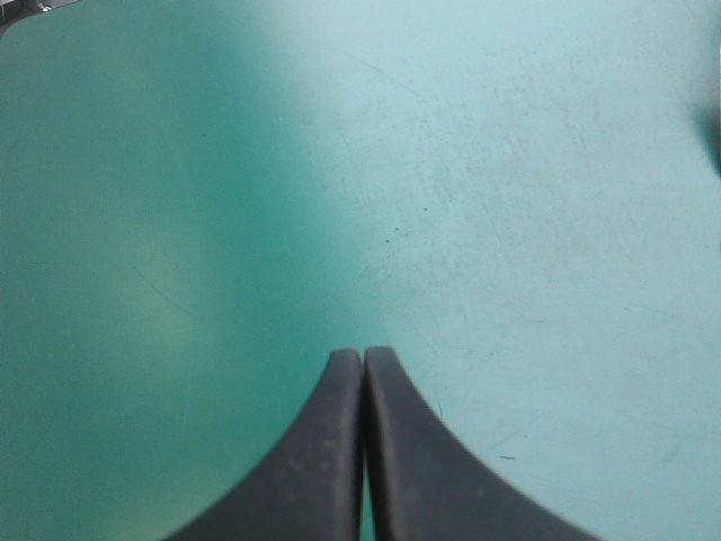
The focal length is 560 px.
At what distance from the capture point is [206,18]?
2.023ft

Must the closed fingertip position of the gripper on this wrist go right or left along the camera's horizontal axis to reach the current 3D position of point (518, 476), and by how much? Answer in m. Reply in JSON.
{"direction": "right", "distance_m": 0.103}

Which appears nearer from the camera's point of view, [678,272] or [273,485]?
[273,485]

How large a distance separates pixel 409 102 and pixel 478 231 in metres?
0.149

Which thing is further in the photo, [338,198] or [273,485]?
[338,198]

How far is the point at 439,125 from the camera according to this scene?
19.66 inches

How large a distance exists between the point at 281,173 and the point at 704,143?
1.149 feet

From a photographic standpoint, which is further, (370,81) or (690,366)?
(370,81)

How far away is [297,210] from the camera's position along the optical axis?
48.3 centimetres

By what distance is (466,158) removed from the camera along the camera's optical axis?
1.573 ft

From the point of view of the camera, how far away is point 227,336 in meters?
0.439

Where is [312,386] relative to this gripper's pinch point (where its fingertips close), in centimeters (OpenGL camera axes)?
(-3.4, -7.4, -28.9)

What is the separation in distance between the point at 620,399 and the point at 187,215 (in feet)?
1.218

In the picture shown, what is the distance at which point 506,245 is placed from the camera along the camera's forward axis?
437 mm

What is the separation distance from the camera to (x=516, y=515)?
0.062 metres

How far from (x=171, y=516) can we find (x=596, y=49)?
515mm

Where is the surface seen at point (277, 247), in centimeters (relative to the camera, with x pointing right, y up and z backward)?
(-6.6, -0.4, -46.9)

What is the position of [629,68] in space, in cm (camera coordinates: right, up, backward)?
(23.9, 15.3, -49.4)

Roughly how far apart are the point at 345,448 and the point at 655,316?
1.245 ft

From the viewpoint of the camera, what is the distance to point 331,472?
0.238 ft

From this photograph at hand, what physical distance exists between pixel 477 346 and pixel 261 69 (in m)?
0.352

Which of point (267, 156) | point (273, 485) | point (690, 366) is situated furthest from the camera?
point (267, 156)

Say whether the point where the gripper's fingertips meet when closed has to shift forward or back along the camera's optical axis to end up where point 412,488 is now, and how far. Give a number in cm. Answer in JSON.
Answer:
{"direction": "back", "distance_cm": 5.2}

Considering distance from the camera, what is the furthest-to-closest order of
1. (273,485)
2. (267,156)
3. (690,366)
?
(267,156) > (690,366) > (273,485)

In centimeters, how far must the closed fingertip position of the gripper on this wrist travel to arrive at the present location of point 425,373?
29.1

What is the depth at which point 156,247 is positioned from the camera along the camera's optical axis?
1.603 feet

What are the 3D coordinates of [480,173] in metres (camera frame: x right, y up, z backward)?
(0.105, 0.059, -0.471)
